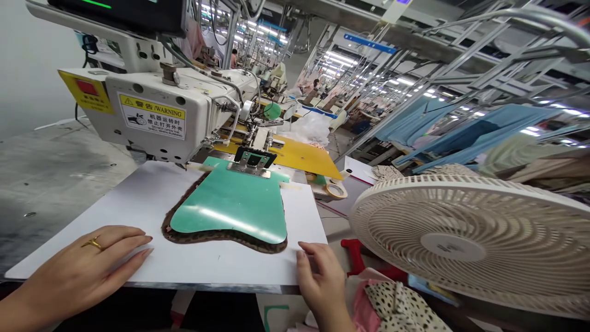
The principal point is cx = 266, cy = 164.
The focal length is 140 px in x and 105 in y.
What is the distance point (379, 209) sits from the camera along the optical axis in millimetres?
329

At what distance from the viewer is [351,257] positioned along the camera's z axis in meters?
1.114

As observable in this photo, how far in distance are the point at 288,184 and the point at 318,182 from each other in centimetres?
33.6

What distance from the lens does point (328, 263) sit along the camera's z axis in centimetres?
23.6

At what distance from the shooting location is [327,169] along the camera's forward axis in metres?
0.640

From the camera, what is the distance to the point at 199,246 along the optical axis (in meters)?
0.249

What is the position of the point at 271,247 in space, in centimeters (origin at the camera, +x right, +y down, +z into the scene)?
(1.0, 21.1, 27.7)

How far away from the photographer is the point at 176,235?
247mm

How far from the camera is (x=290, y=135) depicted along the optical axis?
0.886 m

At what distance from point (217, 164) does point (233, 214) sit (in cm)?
17.6

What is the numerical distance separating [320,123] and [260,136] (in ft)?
1.849

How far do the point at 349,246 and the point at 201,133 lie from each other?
1.512 metres

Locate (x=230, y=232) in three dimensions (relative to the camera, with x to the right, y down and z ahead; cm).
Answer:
(-6.7, 17.2, 27.5)

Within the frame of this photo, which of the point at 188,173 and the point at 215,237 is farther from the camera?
the point at 188,173

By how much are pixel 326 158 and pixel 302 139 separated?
26.0 cm

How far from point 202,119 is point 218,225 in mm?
236

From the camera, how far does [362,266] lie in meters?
1.002

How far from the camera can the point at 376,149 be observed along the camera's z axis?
141.15 inches

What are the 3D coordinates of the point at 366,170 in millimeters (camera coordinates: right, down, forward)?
(891, 65, 1275)
